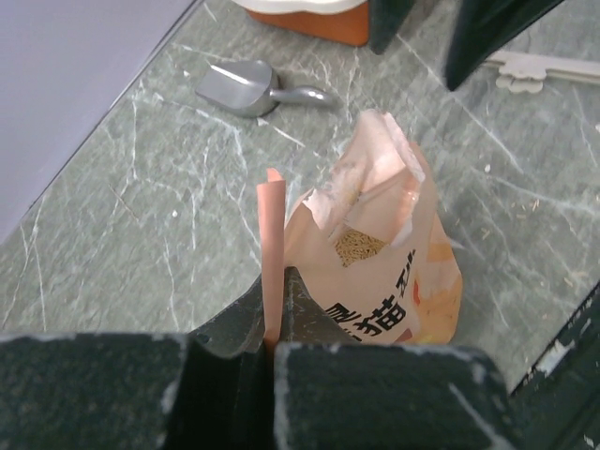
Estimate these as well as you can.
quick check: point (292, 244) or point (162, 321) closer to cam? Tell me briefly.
point (292, 244)
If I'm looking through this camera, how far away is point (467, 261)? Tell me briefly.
Estimated at 36.0 centimetres.
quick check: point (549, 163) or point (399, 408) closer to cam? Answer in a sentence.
Point (399, 408) is in front.
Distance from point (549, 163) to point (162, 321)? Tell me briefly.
roughly 47.4 centimetres
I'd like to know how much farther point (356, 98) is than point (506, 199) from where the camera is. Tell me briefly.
Around 10.4 centimetres, I think.
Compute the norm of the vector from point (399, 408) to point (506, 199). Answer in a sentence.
That's roughly 39.1 centimetres.
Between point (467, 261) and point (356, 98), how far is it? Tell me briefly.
Approximately 24.3 centimetres.
